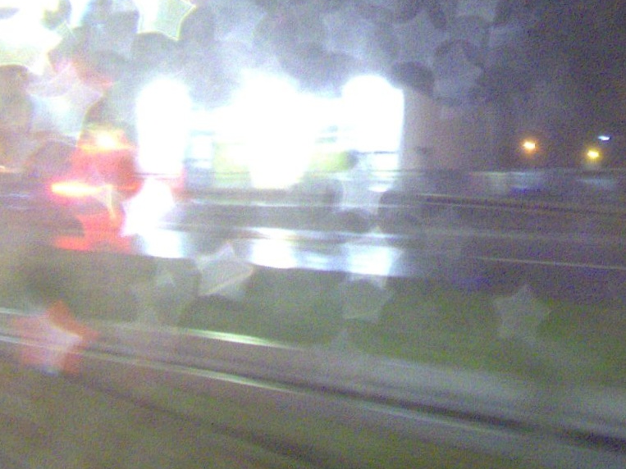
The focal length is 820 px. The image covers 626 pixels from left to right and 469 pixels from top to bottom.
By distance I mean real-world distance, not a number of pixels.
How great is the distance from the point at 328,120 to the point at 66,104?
1579 cm

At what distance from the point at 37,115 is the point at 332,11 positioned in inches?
541

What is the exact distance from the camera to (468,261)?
41.6ft

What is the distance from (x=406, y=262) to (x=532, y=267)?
2.00 meters

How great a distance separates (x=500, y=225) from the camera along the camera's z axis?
55.9ft

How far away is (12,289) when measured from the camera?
10310 mm

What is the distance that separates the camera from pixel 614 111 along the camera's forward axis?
26265mm

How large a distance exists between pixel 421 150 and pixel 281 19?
17869mm

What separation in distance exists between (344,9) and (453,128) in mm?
22495

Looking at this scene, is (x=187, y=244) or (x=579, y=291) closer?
(x=579, y=291)

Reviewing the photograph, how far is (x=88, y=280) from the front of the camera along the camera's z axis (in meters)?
10.8

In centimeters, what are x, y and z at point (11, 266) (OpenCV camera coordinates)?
(-438, 42, 1274)

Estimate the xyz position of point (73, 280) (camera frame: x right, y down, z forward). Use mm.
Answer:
(-2962, 544, 10769)

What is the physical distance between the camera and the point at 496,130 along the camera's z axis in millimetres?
45208

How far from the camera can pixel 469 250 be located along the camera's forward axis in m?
14.5

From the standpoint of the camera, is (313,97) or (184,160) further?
(184,160)

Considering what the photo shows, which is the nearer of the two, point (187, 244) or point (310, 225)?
point (187, 244)

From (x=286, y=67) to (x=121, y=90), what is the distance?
731 cm

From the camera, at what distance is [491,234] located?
16498mm

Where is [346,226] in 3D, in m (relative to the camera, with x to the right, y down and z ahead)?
(0.83, -0.18, 19.15)

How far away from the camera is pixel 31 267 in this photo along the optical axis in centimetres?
1256

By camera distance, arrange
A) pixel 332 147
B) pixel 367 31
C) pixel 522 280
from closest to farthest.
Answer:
pixel 522 280
pixel 367 31
pixel 332 147

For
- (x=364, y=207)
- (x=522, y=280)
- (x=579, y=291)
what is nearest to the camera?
(x=579, y=291)
